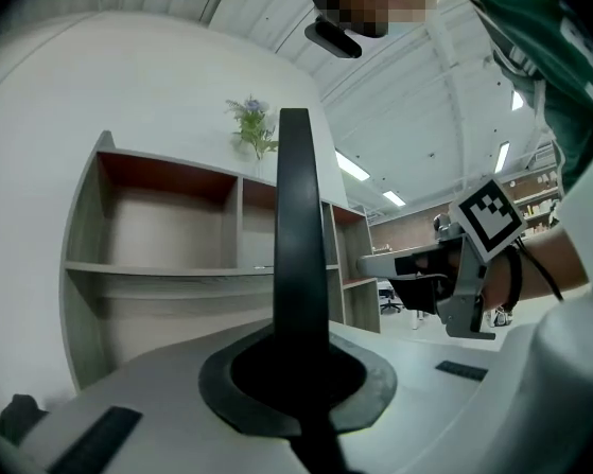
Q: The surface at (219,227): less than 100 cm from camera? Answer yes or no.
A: Yes.
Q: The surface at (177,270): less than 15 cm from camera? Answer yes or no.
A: No.
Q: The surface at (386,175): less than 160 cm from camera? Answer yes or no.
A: No.
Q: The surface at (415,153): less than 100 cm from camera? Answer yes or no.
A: No.
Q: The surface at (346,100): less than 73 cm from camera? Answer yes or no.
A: No.
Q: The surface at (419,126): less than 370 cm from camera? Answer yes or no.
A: Yes.
